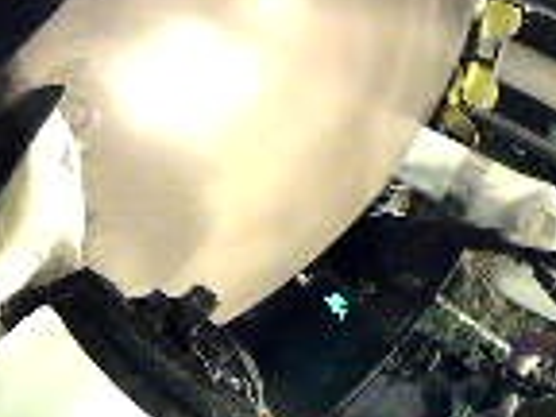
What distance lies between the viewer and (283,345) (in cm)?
45.0

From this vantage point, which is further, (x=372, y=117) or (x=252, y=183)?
(x=372, y=117)

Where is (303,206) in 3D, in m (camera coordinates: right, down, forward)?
(0.015, -0.001, 0.189)

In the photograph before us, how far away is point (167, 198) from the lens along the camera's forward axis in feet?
0.326

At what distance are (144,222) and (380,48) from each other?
14.7 cm

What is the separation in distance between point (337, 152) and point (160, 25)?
138 millimetres

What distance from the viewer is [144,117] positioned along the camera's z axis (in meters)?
0.072

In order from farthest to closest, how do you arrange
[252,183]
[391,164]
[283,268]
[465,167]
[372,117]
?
[465,167] > [391,164] > [283,268] > [372,117] > [252,183]

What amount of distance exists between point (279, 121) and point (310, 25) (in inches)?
1.60

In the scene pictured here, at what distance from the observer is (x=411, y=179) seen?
0.465m

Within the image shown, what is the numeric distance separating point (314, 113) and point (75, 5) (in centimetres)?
11.1

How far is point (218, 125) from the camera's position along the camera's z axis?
9.4cm

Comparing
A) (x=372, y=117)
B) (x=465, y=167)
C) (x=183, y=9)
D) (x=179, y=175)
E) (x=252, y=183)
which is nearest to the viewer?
(x=183, y=9)

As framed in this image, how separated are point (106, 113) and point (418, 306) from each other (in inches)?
18.93

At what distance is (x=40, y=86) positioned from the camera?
46mm

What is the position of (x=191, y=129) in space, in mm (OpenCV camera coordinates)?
(-27, -24, 86)

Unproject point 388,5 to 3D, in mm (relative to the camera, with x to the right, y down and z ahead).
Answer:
(65, -99, 129)

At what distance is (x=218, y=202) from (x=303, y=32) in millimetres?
75

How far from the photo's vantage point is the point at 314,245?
0.263m

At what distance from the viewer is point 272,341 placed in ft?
1.502

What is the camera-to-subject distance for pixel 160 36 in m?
0.059

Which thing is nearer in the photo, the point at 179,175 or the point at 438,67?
the point at 179,175

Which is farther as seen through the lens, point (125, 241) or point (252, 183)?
point (252, 183)
